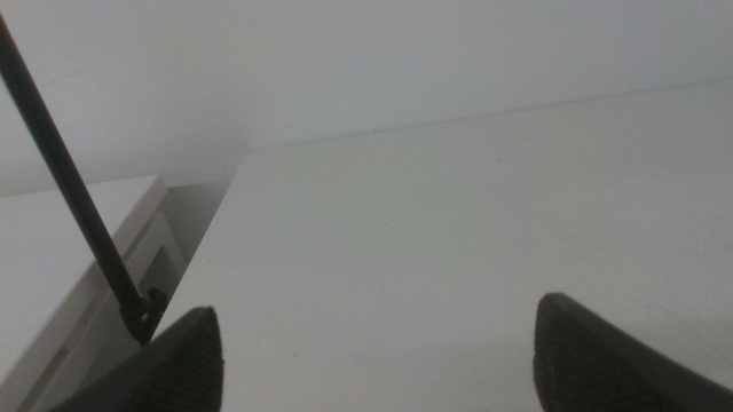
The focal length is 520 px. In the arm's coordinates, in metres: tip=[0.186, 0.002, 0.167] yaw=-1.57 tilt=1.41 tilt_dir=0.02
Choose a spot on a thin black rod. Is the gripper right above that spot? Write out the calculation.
Thin black rod: at (69, 189)
Going straight down, the gripper lands: below the picture
Gap right in the picture ≈ -0.245 m
Gap up in the picture ≈ 0.270 m
Picture right, in the arm's axes = (cos(yaw), sin(yaw)) = (cos(-1.57), sin(-1.57)) = (0.001, -1.000)
Picture up, in the arm's axes = (-sin(yaw), cos(yaw)) = (1.000, 0.001)
Move = gap right × picture right + gap up × picture up = -0.245 × (0.001, -1.000) + 0.270 × (1.000, 0.001) = (0.270, 0.245) m
New position = tip + move = (0.186, 0.002) + (0.270, 0.245) = (0.456, 0.247) m
Distance to move = √(0.270² + 0.245²) = 0.365 m
Lined up (within 0.02 m)? 0.365 ≥ 0.02, so no
